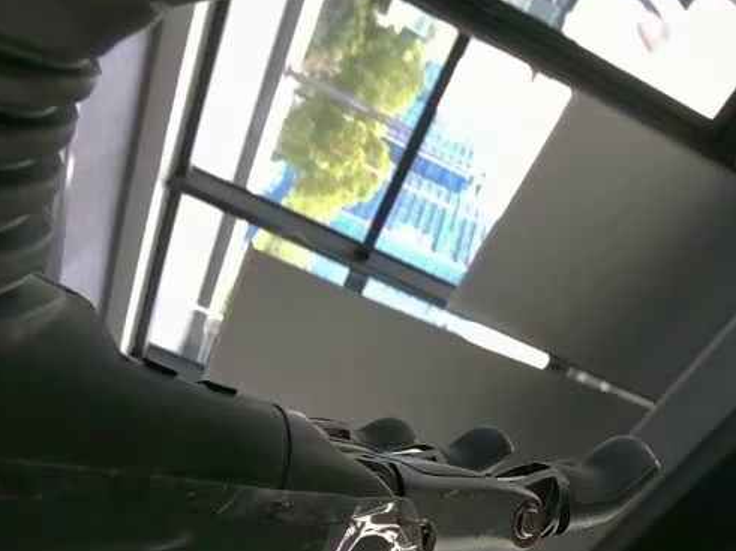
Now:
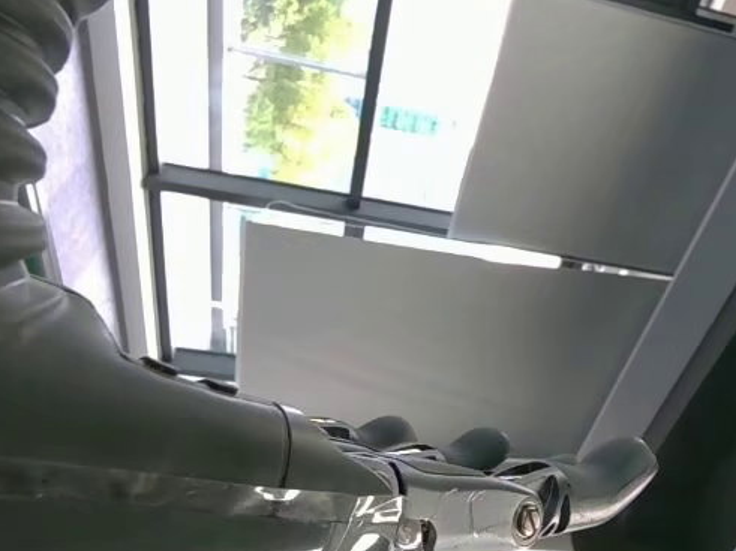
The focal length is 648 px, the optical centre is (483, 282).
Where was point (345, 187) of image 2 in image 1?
[360, 235]
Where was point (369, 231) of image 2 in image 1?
[371, 285]
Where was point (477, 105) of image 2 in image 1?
[508, 192]
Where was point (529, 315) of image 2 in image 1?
[505, 405]
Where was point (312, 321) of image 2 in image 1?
[291, 355]
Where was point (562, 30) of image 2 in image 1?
[607, 146]
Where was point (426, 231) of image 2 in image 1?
[425, 297]
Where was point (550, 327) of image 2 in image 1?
[523, 422]
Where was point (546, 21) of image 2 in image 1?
[594, 133]
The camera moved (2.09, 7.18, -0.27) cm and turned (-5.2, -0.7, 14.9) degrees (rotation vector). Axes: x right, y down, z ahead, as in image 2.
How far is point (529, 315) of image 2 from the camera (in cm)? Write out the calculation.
Match in image 1: (505, 405)
Lens distortion: small
Without the rotation = (505, 405) rotated by (5.2, 0.7, -14.9) degrees = (536, 335)
Shift in y = 335 - 315 = 20 px
Pixels from centre = 335 - 282 = 53 px
Depth = (focal length × move down - pixels from centre × move ahead) / shift = (648 × 7.18 - 53 × (-0.27)) / 20 = (4652.64 - (-14.31)) / 20 = 4666.95 / 20 = 233.3 cm
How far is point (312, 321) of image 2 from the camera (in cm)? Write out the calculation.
Match in image 1: (291, 355)
Lens distortion: small
Without the rotation = (291, 355) rotated by (5.2, 0.7, -14.9) degrees = (319, 342)
Shift in y = 342 - 321 = 21 px
Pixels from centre = 342 - 282 = 60 px
Depth = (focal length × move down - pixels from centre × move ahead) / shift = (648 × 7.18 - 60 × (-0.27)) / 21 = (4652.64 - (-16.2)) / 21 = 4668.84 / 21 = 222.3 cm
